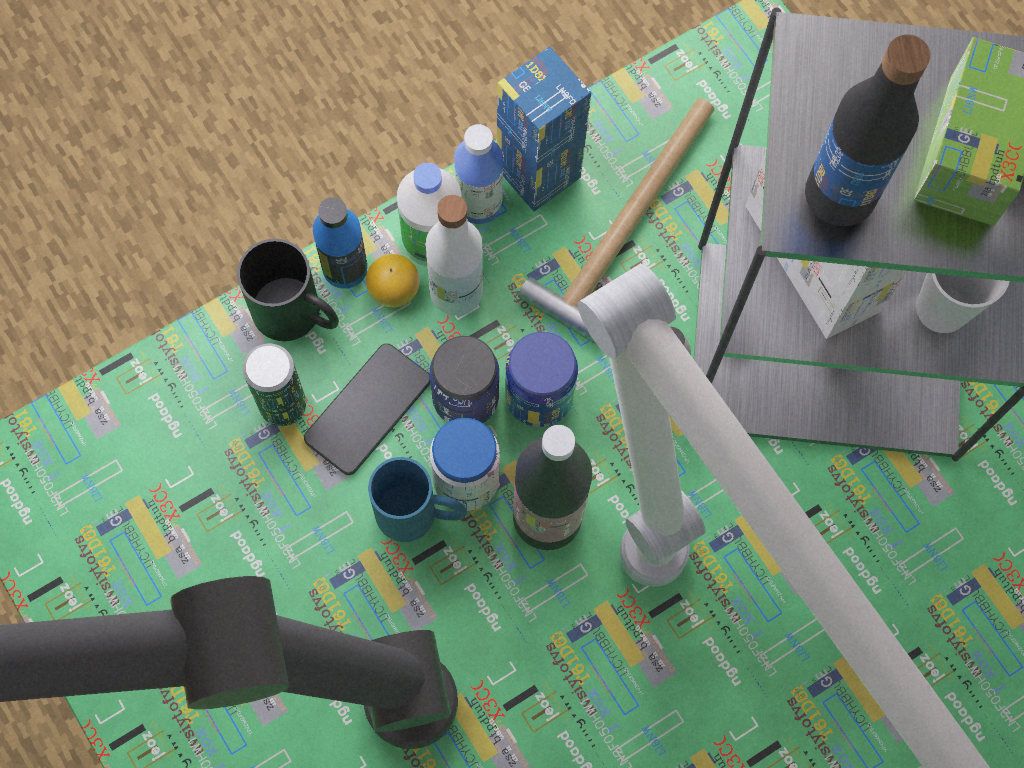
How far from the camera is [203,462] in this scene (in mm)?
1831

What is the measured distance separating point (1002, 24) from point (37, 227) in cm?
171.2

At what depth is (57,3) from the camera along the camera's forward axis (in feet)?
9.608

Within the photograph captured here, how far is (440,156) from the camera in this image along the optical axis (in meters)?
2.848

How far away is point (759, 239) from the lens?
5.359 ft

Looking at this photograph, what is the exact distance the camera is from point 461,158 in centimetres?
180.1

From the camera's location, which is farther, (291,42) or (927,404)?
(291,42)

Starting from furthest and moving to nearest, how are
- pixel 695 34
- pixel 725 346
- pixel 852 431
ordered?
pixel 695 34
pixel 852 431
pixel 725 346

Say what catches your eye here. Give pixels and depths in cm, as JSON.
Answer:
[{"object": "bottle", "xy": [339, 244], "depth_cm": 178.3}, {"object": "mug", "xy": [279, 282], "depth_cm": 189.3}]

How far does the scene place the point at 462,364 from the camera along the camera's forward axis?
5.752 ft

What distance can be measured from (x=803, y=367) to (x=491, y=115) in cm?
116.2

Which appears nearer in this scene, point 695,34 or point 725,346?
point 725,346

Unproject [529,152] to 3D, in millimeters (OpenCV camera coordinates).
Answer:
(19, -251, 1802)

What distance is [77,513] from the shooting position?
1.812 metres

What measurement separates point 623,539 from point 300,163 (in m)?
1.285

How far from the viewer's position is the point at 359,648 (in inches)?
55.82

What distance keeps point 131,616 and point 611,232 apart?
0.850 m

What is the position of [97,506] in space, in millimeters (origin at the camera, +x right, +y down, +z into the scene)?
(-452, 134, 1814)
